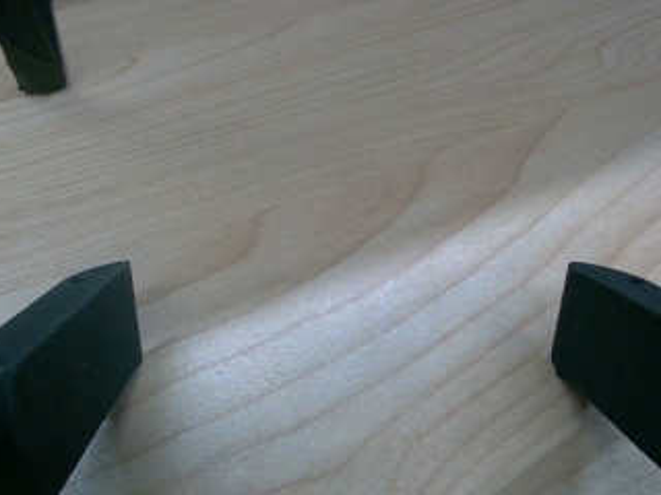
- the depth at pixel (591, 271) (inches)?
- Approximately 3.0 in
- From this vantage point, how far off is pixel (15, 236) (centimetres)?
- Approximately 10.6 cm
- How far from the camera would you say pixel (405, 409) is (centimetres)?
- Approximately 8.5 cm
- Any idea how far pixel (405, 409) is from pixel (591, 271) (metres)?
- Approximately 0.040 m
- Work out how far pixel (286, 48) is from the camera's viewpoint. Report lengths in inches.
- Approximately 6.4 in
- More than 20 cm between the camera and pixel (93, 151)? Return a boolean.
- False
